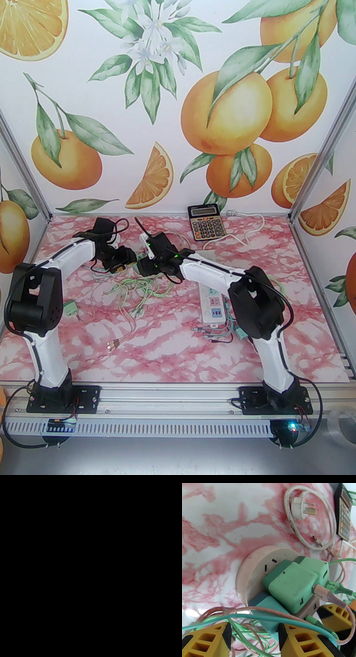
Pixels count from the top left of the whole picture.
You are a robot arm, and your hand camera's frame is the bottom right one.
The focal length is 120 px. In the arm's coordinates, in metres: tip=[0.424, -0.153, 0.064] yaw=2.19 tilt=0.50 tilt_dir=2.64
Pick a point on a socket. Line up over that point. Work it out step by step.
Socket: at (252, 571)
Where the gripper would land: (227, 595)
Gap right in the image ~ 0.021 m
Gap up in the image ~ 0.037 m
Image right, in the arm's axes = (cos(yaw), sin(yaw)) = (cos(2.19), sin(2.19)) = (-0.580, 0.814)
Image up, in the arm's axes = (-sin(yaw), cos(yaw)) = (-0.814, -0.580)
Move = gap right * image right + gap up * image up = 0.021 * (-0.580, 0.814) + 0.037 * (-0.814, -0.580) = (-0.042, -0.004) m
Target = tip + move = (0.424, -0.153) + (-0.042, -0.004) = (0.382, -0.157) m
Length of the move = sqrt((-0.042)**2 + (-0.004)**2) = 0.042 m
Already lined up (within 0.02 m)? 0.042 >= 0.02, so no
